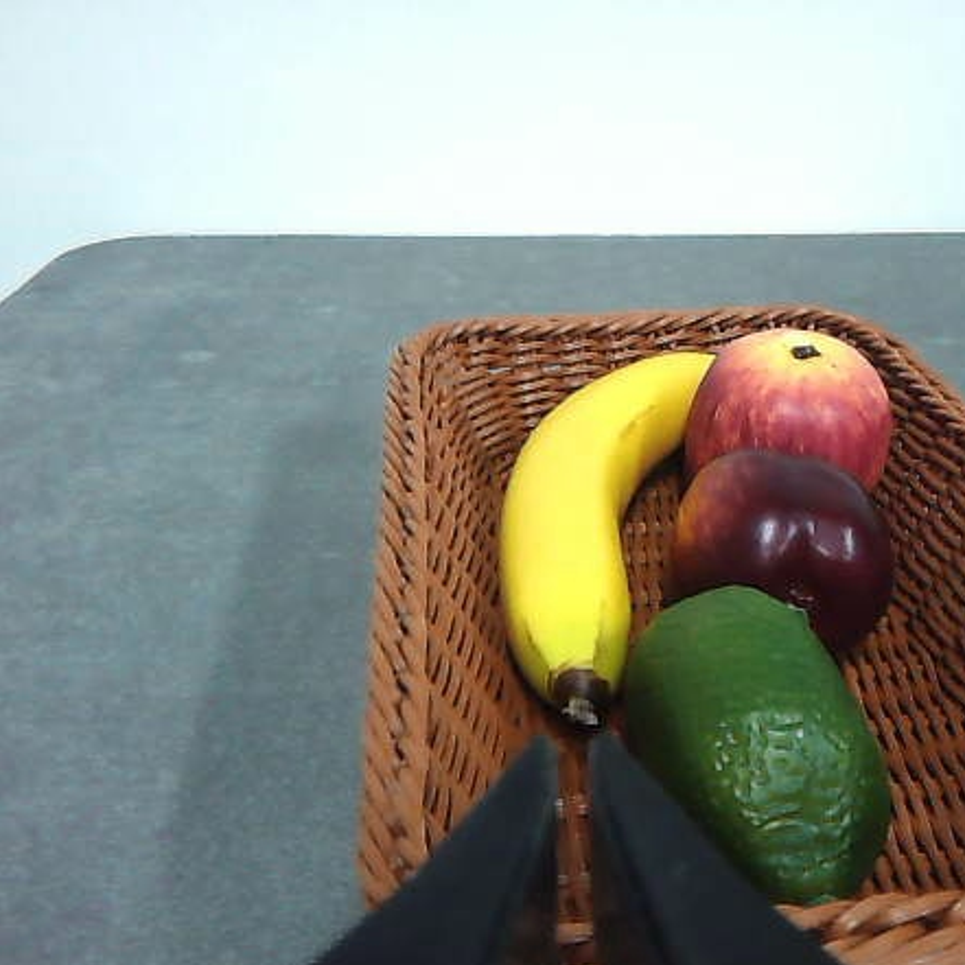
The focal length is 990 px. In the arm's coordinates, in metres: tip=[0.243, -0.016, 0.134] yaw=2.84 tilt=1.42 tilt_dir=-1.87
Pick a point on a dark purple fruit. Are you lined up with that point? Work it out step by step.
Dark purple fruit: at (791, 541)
Where the gripper would land if lowered straight down: below the picture
Gap right in the picture: about 0.058 m
Gap up in the picture: about 0.147 m
Picture right, in the arm's axes = (cos(yaw), sin(yaw)) = (cos(2.84), sin(2.84)) = (-0.955, 0.297)
Picture up, in the arm's axes = (-sin(yaw), cos(yaw)) = (-0.297, -0.955)
Move = gap right * picture right + gap up * picture up = 0.058 * (-0.955, 0.297) + 0.147 * (-0.297, -0.955) = (-0.099, -0.123) m
New position = tip + move = (0.243, -0.016) + (-0.099, -0.123) = (0.144, -0.139) m
Distance to move = sqrt((-0.099)^2 + (-0.123)^2) = 0.158 m
Lined up (within 0.02 m)? 0.158 >= 0.02, so no
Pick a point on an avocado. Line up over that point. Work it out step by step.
Avocado: at (762, 740)
Where the gripper would land if lowered straight down: below the picture
Gap right in the picture: about 0.036 m
Gap up in the picture: about 0.063 m
Picture right, in the arm's axes = (cos(yaw), sin(yaw)) = (cos(2.84), sin(2.84)) = (-0.955, 0.297)
Picture up, in the arm's axes = (-sin(yaw), cos(yaw)) = (-0.297, -0.955)
Move = gap right * picture right + gap up * picture up = 0.036 * (-0.955, 0.297) + 0.063 * (-0.297, -0.955) = (-0.053, -0.049) m
New position = tip + move = (0.243, -0.016) + (-0.053, -0.049) = (0.190, -0.065) m
Distance to move = sqrt((-0.053)^2 + (-0.049)^2) = 0.072 m
Lined up to begin with (within 0.02 m)? 0.072 >= 0.02, so no
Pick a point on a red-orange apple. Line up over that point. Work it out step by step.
Red-orange apple: at (791, 401)
Where the gripper would land if lowered straight down: below the picture
Gap right in the picture: about 0.068 m
Gap up in the picture: about 0.210 m
Picture right, in the arm's axes = (cos(yaw), sin(yaw)) = (cos(2.84), sin(2.84)) = (-0.955, 0.297)
Picture up, in the arm's axes = (-sin(yaw), cos(yaw)) = (-0.297, -0.955)
Move = gap right * picture right + gap up * picture up = 0.068 * (-0.955, 0.297) + 0.210 * (-0.297, -0.955) = (-0.127, -0.180) m
New position = tip + move = (0.243, -0.016) + (-0.127, -0.180) = (0.116, -0.196) m
Distance to move = sqrt((-0.127)^2 + (-0.180)^2) = 0.220 m
Lined up to begin with (within 0.02 m)? 0.220 >= 0.02, so no
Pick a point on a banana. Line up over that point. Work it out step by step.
Banana: at (576, 528)
Where the gripper would land if lowered straight down: below the picture
Gap right in the picture: about -0.002 m
Gap up in the picture: about 0.168 m
Picture right, in the arm's axes = (cos(yaw), sin(yaw)) = (cos(2.84), sin(2.84)) = (-0.955, 0.297)
Picture up, in the arm's axes = (-sin(yaw), cos(yaw)) = (-0.297, -0.955)
Move = gap right * picture right + gap up * picture up = -0.002 * (-0.955, 0.297) + 0.168 * (-0.297, -0.955) = (-0.048, -0.161) m
New position = tip + move = (0.243, -0.016) + (-0.048, -0.161) = (0.195, -0.177) m
Distance to move = sqrt((-0.048)^2 + (-0.161)^2) = 0.168 m
Lined up to begin with (within 0.02 m)? 0.168 >= 0.02, so no
